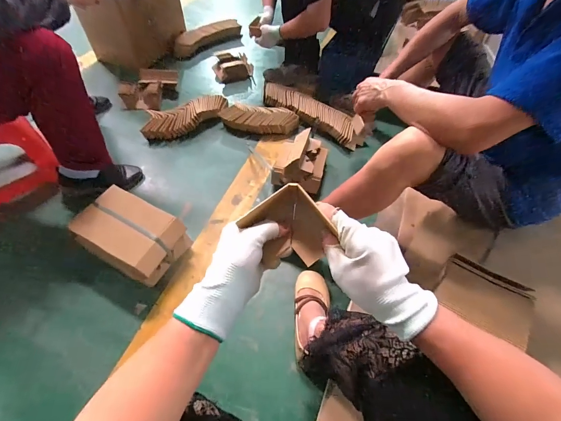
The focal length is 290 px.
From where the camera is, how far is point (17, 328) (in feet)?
2.335

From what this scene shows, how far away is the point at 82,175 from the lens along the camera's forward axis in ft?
2.925

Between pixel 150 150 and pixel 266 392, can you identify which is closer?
pixel 266 392

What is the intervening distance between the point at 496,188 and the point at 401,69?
1.606 feet

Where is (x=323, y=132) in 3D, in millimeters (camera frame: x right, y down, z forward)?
(174, -319, 1194)

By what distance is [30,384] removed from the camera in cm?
66.9

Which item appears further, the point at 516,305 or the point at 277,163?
the point at 277,163

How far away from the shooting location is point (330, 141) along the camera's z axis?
1.195 metres

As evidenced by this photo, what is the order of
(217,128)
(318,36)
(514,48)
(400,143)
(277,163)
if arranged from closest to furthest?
(400,143)
(514,48)
(277,163)
(217,128)
(318,36)

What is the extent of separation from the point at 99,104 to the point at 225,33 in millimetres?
895

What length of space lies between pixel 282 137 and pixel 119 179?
63.9cm

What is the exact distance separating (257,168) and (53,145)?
61.0 centimetres

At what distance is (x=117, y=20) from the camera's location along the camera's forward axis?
132.6cm

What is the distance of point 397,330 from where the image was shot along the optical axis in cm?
29.3

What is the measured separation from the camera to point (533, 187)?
2.178 ft

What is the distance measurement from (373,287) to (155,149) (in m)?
1.061

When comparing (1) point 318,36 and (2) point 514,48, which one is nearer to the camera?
(2) point 514,48

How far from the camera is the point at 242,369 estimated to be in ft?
2.294

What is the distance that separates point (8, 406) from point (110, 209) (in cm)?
48.2

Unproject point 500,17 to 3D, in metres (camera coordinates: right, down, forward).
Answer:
(0.523, -0.459, 0.700)

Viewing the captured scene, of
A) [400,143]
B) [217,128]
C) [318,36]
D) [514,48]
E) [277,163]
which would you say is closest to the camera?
[400,143]

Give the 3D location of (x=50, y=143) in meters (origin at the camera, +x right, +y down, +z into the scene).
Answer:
(-0.632, -0.185, 0.806)

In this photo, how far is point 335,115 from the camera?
1177 mm
